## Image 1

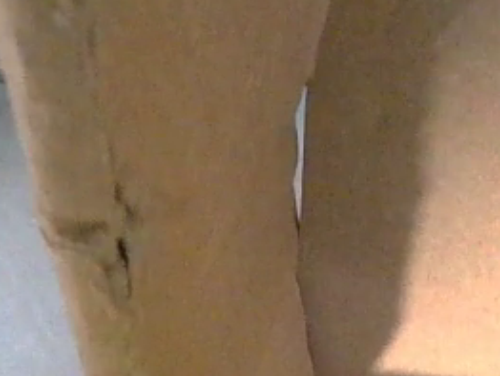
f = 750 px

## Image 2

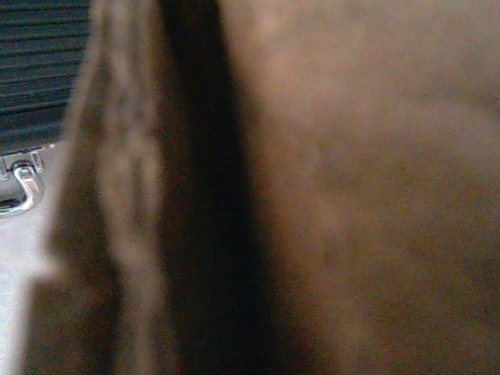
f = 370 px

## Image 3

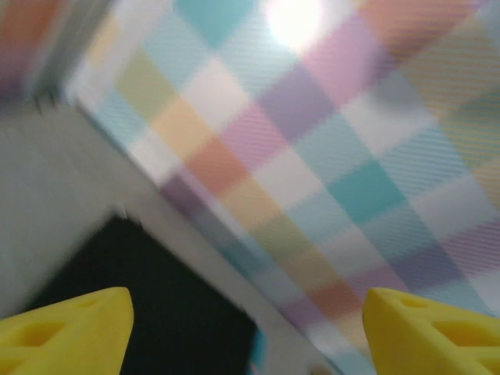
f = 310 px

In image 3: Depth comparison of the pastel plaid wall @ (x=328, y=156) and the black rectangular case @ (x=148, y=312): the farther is the pastel plaid wall.
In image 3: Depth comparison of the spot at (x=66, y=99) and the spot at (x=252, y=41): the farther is the spot at (x=66, y=99).
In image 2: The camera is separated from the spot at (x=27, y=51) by 14.0 centimeters.
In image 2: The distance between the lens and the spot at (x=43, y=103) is 14.6 centimeters.
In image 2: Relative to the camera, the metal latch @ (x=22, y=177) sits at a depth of 18.3 centimeters.
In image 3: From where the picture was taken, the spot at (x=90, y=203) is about 46.4 centimeters away.
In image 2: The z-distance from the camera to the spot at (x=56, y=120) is 15.0 centimeters.
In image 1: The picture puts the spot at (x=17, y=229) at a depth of 19.3 centimeters.
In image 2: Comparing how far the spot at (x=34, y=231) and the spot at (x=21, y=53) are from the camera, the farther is the spot at (x=34, y=231).
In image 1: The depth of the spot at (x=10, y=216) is 19.1 centimeters.
